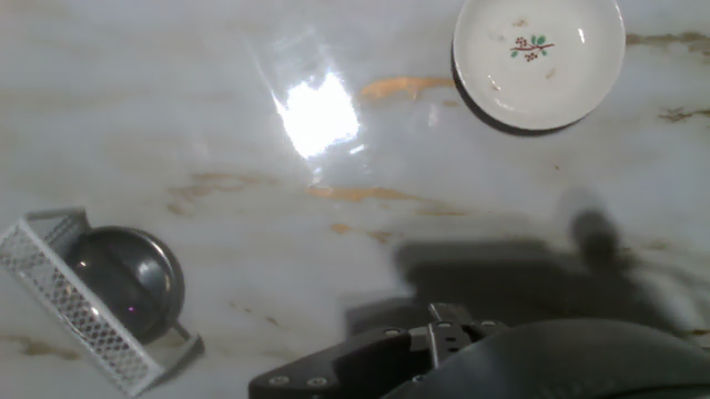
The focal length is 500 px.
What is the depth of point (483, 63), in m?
0.314
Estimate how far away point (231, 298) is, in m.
0.332
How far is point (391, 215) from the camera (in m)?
0.329
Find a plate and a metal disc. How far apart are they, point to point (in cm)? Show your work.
Plate: pixel (539, 58), depth ≈ 31.5 cm
Metal disc: pixel (125, 282), depth ≈ 32.6 cm
Offset across the image ≈ 30.0 cm
Depth offset = 32.6 − 31.5 = 1.1 cm
Straight-line distance = √(offset across the image² + depth offset²) = √(30.0² + 1.1²) = 30.0 cm
